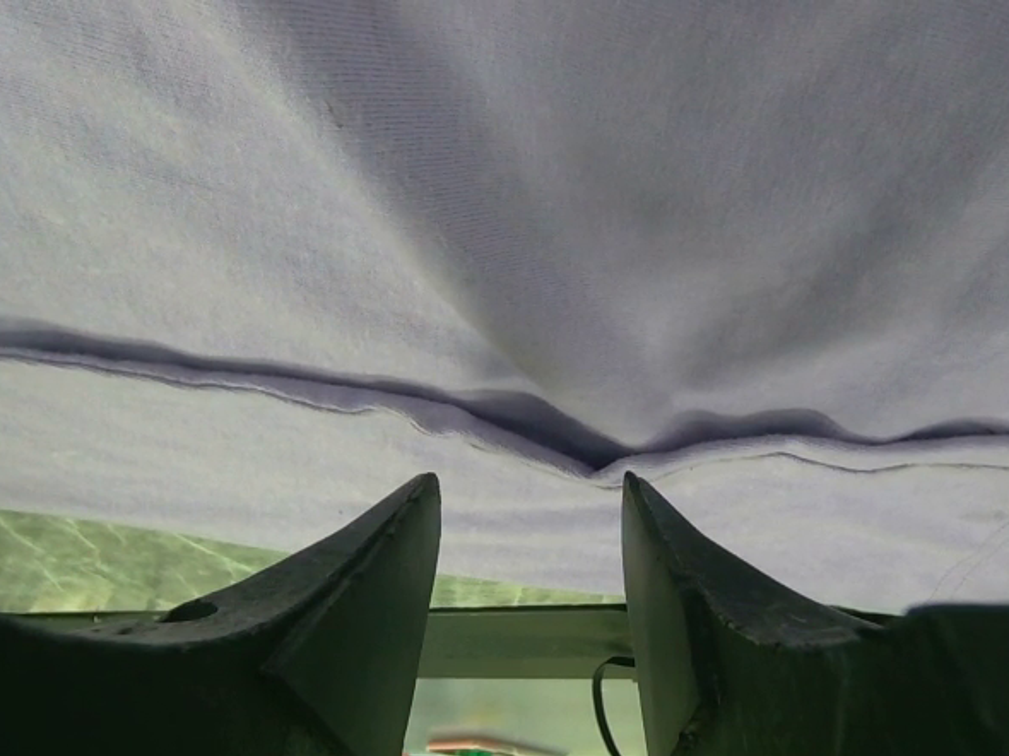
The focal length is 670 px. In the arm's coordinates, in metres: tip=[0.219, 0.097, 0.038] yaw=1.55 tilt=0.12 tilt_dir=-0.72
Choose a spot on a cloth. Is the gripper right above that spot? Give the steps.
Cloth: pixel (749, 255)
Spot straight below the gripper: (540, 390)
Error right in the image ≈ 0.040 m
Error up in the image ≈ 0.046 m
Image right, in the arm's axes = (cos(yaw), sin(yaw)) = (cos(1.55), sin(1.55)) = (0.021, 1.000)
Image up, in the arm's axes = (-sin(yaw), cos(yaw)) = (-1.000, 0.021)
Move = error right × image right + error up × image up = 0.040 × (0.021, 1.000) + 0.046 × (-1.000, 0.021) = (-0.045, 0.041) m
Goal = tip + move = (0.219, 0.097) + (-0.045, 0.041) = (0.174, 0.138) m
Distance to move = √((-0.045)² + 0.041²) = 0.061 m
Lined up (within 0.02 m)? 0.061 ≥ 0.02, so no
